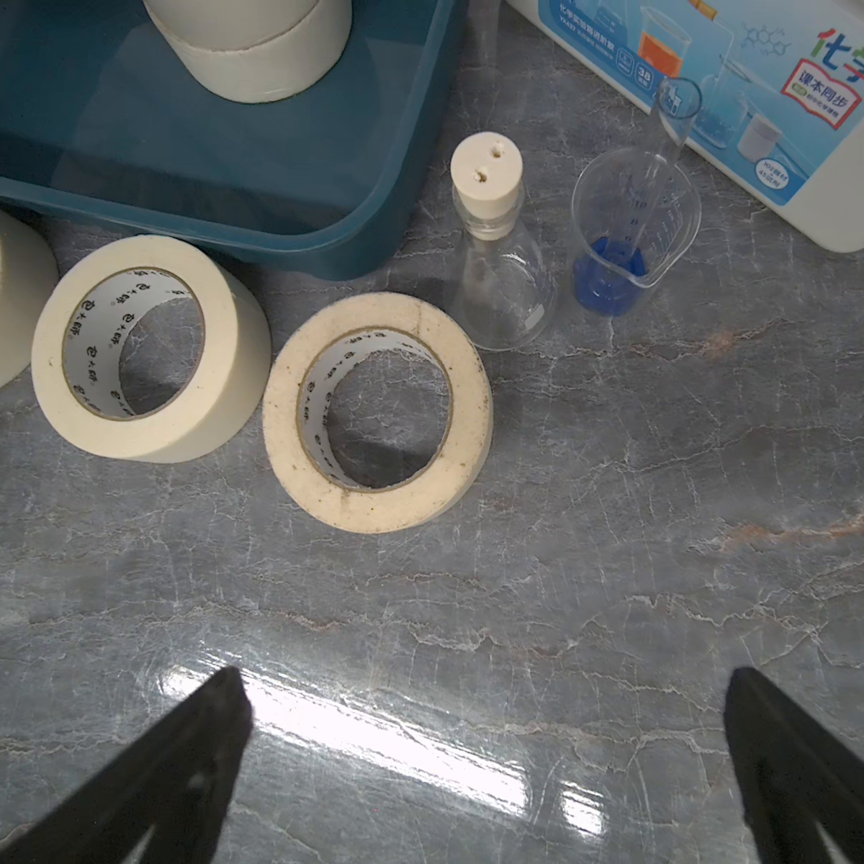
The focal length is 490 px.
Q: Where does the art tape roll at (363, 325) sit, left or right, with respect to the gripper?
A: left
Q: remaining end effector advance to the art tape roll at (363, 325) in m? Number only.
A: 0.187
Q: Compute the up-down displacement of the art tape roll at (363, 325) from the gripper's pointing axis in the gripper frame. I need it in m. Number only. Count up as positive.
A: +0.015
